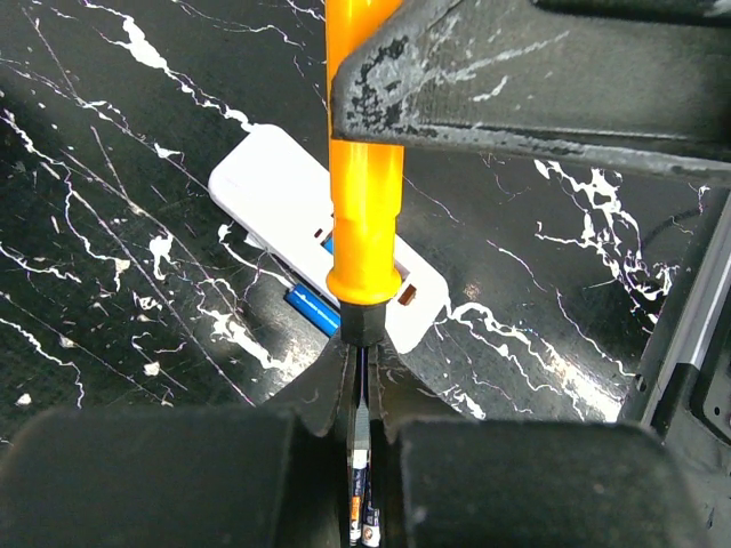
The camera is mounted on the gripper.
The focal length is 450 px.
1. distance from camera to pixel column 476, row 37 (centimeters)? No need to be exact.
7 centimeters.
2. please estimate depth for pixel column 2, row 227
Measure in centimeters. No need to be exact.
19 centimeters.
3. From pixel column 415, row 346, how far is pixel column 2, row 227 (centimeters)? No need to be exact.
20 centimeters.
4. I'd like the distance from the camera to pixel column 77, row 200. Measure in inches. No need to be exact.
8 inches.
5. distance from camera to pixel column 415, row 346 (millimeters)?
249 millimeters.
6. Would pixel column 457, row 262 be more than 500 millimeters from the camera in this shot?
Nope.
